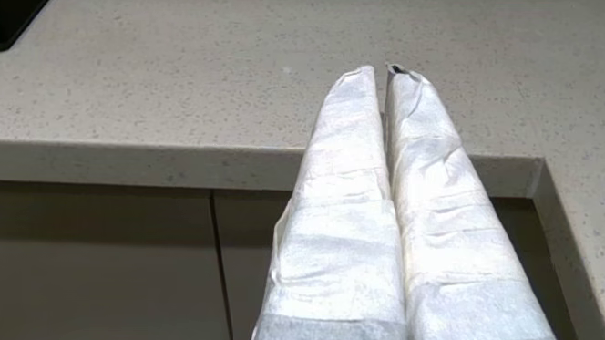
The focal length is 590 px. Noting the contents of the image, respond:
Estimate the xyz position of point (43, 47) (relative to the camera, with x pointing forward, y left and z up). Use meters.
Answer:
(0.458, 0.201, 0.096)

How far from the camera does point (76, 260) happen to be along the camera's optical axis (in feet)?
1.562

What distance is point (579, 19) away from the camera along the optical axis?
0.461 metres

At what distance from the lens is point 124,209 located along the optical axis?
426mm

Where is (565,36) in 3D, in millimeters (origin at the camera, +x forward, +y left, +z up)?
(444, -206, 105)

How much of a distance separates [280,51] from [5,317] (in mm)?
350

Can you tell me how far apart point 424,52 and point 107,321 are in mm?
362

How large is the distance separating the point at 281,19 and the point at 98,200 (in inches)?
7.81

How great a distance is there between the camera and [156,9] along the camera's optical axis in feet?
1.614

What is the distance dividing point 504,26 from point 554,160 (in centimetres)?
14.9

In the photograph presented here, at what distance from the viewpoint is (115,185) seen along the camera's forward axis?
410 millimetres

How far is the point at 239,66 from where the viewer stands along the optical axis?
0.430 m

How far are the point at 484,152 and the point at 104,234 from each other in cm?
28.1

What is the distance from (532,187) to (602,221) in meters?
0.054

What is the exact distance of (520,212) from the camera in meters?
0.390

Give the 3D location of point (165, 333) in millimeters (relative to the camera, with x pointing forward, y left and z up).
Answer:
(554, 124, -147)

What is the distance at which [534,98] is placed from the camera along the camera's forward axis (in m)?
0.392

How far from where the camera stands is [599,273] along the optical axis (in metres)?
0.302
